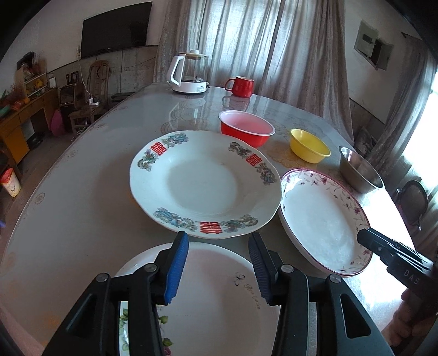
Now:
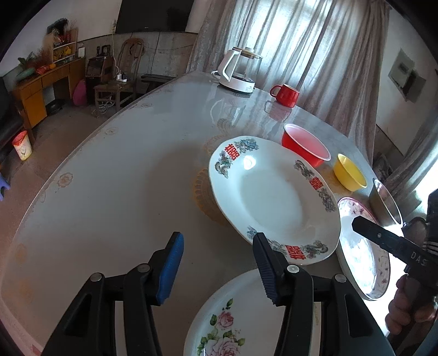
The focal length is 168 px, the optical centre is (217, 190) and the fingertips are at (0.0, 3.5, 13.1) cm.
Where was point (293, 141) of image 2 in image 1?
[226, 126]
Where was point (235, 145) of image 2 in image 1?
[162, 142]
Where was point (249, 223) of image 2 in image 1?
[163, 205]
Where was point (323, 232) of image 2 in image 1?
[258, 206]
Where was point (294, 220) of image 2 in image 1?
[228, 200]
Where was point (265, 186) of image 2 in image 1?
[195, 172]
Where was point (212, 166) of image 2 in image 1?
[134, 164]
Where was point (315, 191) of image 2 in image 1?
[253, 167]
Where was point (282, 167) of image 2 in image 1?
[216, 152]
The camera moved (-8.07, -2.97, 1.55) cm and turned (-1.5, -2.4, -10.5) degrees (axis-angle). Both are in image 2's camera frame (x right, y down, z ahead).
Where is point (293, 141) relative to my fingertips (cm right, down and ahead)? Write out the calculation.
Match in image 1: (226, 126)
Lens distortion: too large to triangulate
Depth by eye ≈ 26.0 cm
Right of the camera ≈ 13.1 cm
Down from the camera ≈ -8.5 cm
Offset = (right, down, depth) - fingertips = (13.1, -8.5, 26.0) - (0.0, 3.5, 13.1) = (13.1, -12.0, 12.9) cm
Would closing now pinch that exact spot? no
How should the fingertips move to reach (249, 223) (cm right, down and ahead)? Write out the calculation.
Match in image 1: (163, 205)
Lens distortion: small
Corrected for the turn = (163, 205) rotated by (1.5, 2.4, 10.5) degrees = (169, 191)
Parallax in x = 169 - 249 = -80 px
Pixels from centre = 169 - 217 = -48 px
Depth = (focal length × move right - pixels from centre × move ahead) / parallax = (168 × (-8.07) - (-48) × 1.55) / (-80) = (-1355.76 - (-74.4)) / (-80) = -1281.36 / (-80) = 16.0 cm
Right of the camera = (x - centre x) × depth / focal length = (249 - 217) × 16.0 / 168 = 3.0 cm
Down from the camera = (y - centre y) × depth / focal length = (223 - 190) × 16.0 / 168 = 3.1 cm
Offset = (right, down, depth) - fingertips = (3.0, 3.1, 16.0) - (0.0, 3.5, 13.1) = (3.0, -0.4, 2.9) cm
Would closing now pinch that exact spot? no
